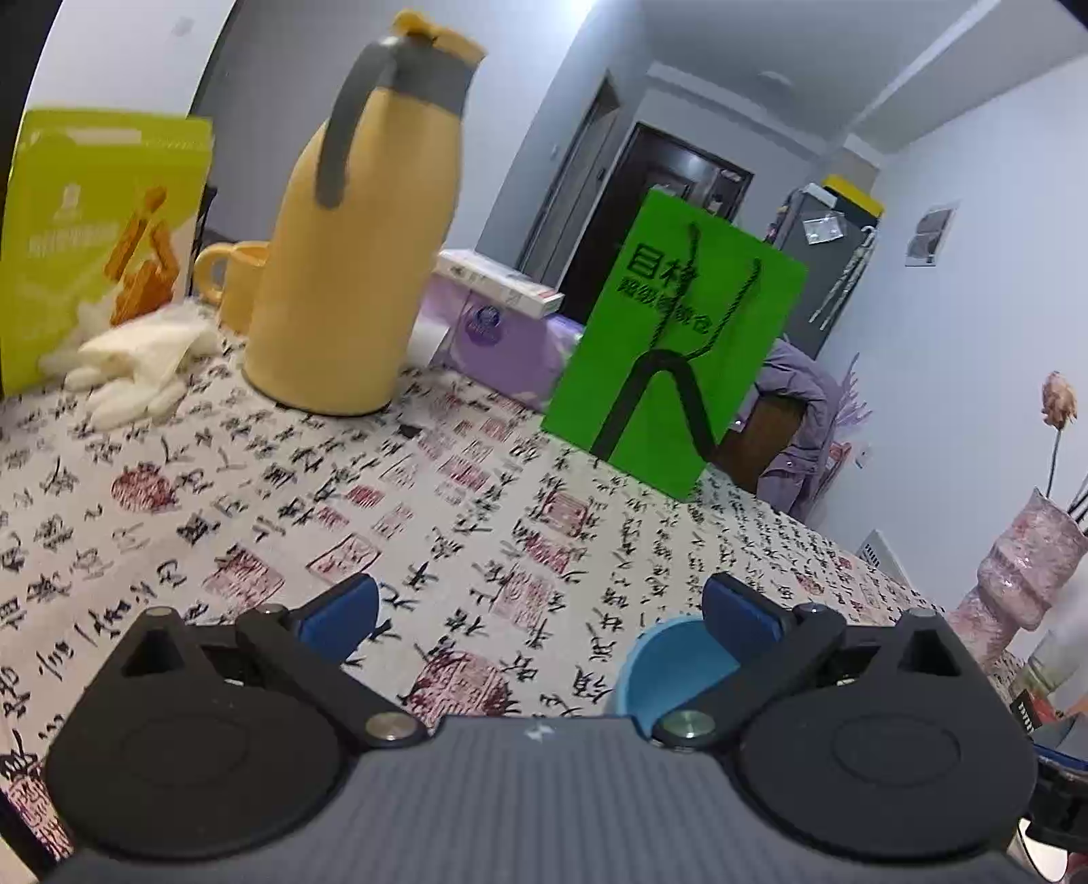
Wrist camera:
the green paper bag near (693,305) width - 174mm
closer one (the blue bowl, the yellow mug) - the blue bowl
